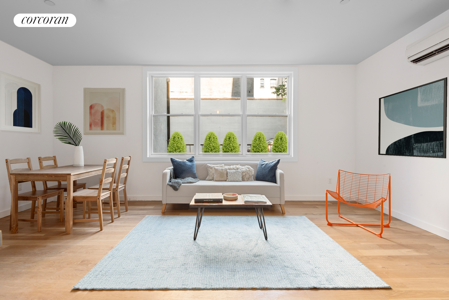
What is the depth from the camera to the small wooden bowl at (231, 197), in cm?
296.7
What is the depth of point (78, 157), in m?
4.078
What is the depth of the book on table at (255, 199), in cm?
292.0
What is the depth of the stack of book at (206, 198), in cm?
286.5
